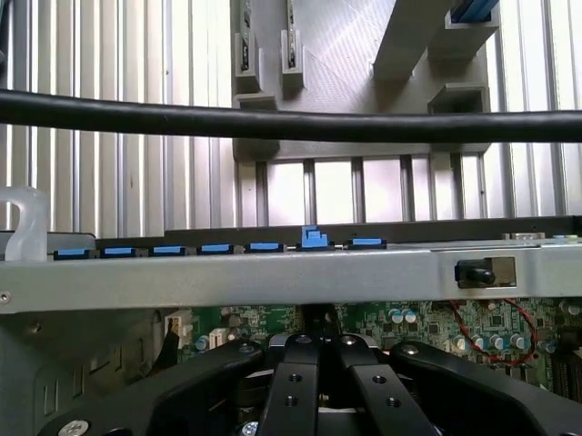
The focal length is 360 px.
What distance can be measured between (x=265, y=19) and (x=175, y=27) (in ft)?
0.26

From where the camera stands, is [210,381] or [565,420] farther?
[210,381]

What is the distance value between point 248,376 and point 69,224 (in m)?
0.26

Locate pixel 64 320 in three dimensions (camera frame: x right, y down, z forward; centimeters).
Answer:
(-10.3, 4.5, 16.2)

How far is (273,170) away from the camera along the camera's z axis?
296 millimetres

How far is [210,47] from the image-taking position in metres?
0.30

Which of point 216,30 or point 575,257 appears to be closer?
point 575,257

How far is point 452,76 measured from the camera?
0.936 feet

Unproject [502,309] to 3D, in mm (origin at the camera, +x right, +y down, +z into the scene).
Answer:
(155, 64, 260)

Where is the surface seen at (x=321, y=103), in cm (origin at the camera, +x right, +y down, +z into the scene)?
(2.5, -9.7, 29.0)

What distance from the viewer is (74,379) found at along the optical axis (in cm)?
17.0

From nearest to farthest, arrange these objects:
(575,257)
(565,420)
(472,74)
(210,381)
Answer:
(565,420)
(210,381)
(575,257)
(472,74)

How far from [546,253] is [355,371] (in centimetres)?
7.6

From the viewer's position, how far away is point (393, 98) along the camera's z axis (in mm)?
287

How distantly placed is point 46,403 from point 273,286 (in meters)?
0.12

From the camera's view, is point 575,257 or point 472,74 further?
point 472,74

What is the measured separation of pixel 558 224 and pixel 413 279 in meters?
0.21

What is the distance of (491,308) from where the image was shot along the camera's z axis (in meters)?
0.25

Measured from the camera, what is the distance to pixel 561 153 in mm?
285

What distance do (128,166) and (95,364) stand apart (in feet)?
0.56

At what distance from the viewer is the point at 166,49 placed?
306 mm

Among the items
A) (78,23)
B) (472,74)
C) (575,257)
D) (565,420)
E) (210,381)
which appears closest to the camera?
(565,420)

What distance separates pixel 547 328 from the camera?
0.843 ft
